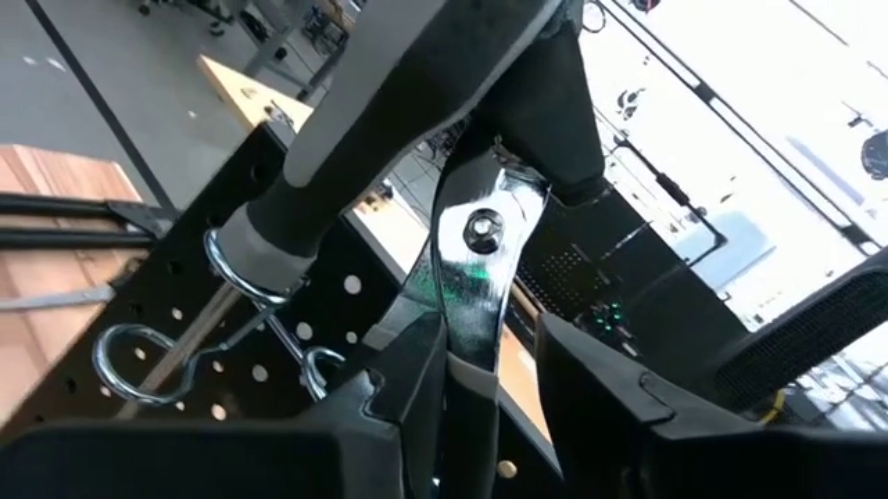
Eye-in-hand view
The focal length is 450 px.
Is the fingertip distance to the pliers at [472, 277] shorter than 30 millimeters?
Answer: yes
